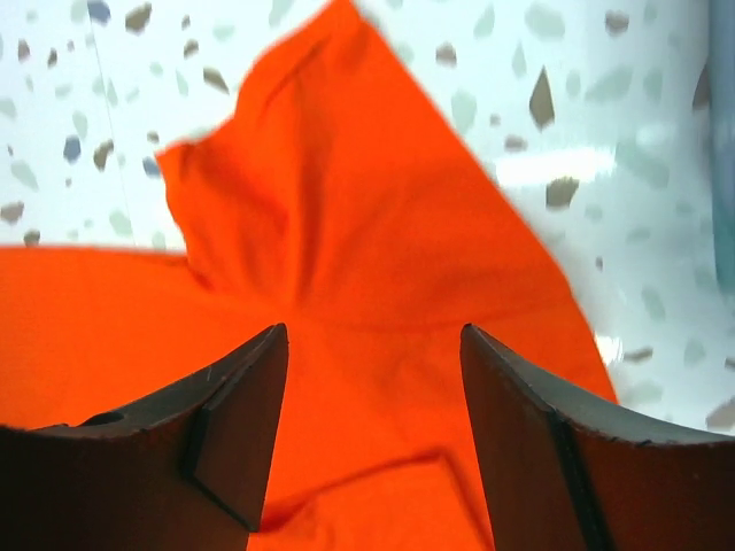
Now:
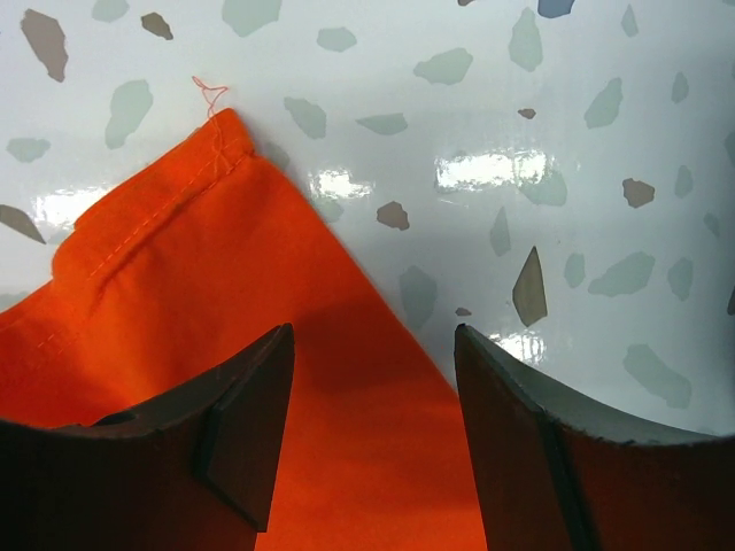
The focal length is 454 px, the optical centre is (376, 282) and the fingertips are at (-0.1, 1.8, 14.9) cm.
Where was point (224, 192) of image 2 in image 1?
[339, 42]
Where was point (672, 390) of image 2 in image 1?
[654, 176]
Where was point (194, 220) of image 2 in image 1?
[321, 62]
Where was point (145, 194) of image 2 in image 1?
[292, 46]
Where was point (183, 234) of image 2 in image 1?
[315, 70]
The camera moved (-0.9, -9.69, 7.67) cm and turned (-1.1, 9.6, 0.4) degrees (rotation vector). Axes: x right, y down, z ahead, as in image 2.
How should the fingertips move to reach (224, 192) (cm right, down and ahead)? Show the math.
Same point in image 1: (339, 42)
Lens distortion: small
With the camera's turn undone = (339, 42) rotated by (1.1, -9.6, -0.4) degrees = (258, 24)
Disparity in y = 24 − 192 = -168 px
Pixels from centre = 24 − 282 = -258 px
Depth = (focal length × move down − pixels from centre × move ahead) / disparity = (454 × (-9.69) − (-258) × 7.67) / (-168) = (-4399.26 − (-1978.86)) / (-168) = -2420.4 / (-168) = 14.4 cm
Right of the camera = (x − centre x) × depth / focal length = (224 − 376) × 14.4 / 454 = -4.8 cm
Down from the camera = (y − centre y) × depth / focal length = (192 − 282) × 14.4 / 454 = -2.9 cm
Offset = (right, down, depth) − fingertips = (-4.8, -2.9, 14.4) − (-0.1, 1.8, 14.9) = (-4.7, -4.7, -0.5) cm
Between the fingers? no
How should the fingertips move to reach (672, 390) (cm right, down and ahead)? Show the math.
Same point in image 1: (654, 176)
Lens distortion: small
With the camera's turn undone = (654, 176) rotated by (1.1, -9.6, -0.4) degrees = (559, 174)
Disparity in y = 174 − 390 = -216 px
Pixels from centre = 174 − 282 = -108 px
Depth = (focal length × move down − pixels from centre × move ahead) / disparity = (454 × (-9.69) − (-108) × 7.67) / (-216) = (-4399.26 − (-828.36)) / (-216) = -3570.9 / (-216) = 16.5 cm
Right of the camera ≈ 10.9 cm
Down from the camera ≈ 4.0 cm
Offset = (right, down, depth) − fingertips = (10.9, 4.0, 16.5) − (-0.1, 1.8, 14.9) = (11.0, 2.2, 1.6) cm
Between the fingers? no
